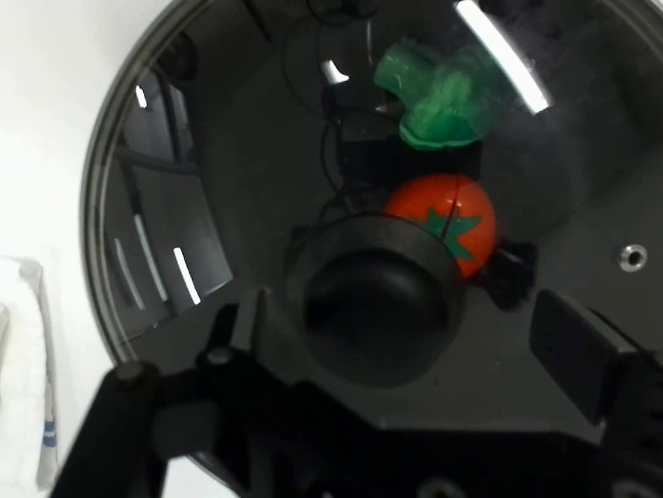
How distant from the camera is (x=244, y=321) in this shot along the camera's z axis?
0.437 feet

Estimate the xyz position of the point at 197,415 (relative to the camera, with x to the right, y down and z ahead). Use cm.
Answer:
(-2.9, 3.7, 11.0)

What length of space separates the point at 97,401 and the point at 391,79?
224 mm

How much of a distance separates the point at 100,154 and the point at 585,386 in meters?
0.202

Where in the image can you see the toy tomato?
(447, 207)

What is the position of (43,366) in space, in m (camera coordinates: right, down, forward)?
(-0.208, 0.085, 0.354)

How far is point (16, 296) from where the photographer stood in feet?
1.124

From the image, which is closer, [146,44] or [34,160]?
[146,44]

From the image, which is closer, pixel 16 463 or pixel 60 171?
pixel 60 171

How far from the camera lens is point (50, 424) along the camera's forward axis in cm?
37.3

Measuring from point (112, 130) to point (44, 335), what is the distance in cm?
20.8

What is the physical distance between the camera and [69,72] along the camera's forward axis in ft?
0.999

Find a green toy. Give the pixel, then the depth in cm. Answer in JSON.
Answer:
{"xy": [444, 97], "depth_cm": 26.4}

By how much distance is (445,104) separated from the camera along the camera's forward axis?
10.43 inches

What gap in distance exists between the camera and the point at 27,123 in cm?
31.6

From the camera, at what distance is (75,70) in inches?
11.95

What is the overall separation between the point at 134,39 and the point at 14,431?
298 millimetres

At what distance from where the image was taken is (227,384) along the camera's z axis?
0.347ft

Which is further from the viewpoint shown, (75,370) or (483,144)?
(75,370)
